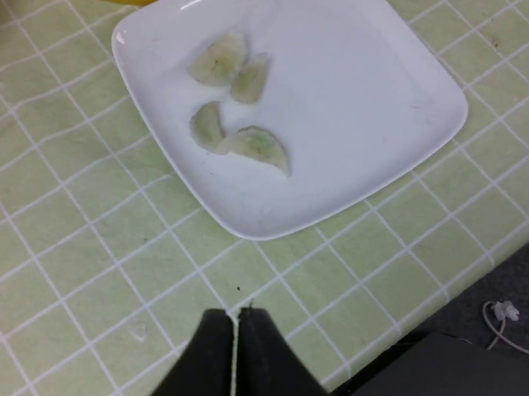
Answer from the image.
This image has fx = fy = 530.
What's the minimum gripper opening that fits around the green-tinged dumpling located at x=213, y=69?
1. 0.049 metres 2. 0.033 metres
2
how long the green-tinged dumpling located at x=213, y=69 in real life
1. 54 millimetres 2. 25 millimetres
1
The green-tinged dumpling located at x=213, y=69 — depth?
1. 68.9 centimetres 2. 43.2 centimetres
2
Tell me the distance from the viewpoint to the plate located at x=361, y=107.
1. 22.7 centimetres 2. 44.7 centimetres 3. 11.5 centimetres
2
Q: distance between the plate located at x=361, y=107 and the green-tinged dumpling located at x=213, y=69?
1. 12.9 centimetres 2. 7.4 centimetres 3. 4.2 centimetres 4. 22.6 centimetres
1
